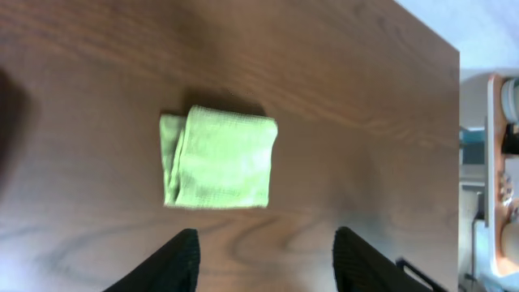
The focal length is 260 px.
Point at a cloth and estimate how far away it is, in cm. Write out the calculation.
Pixel: (216, 143)
Opposite edges: (162, 157), (270, 157)
Span in pixels = 270 − 162 = 108 px
Real span ≈ 13.9 cm
Distance from the camera = focal length × real span / span in pixels = 260 × 13.9 / 108 = 33.5 cm
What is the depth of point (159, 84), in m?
0.337
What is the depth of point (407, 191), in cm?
66.1
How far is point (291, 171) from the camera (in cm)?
45.3
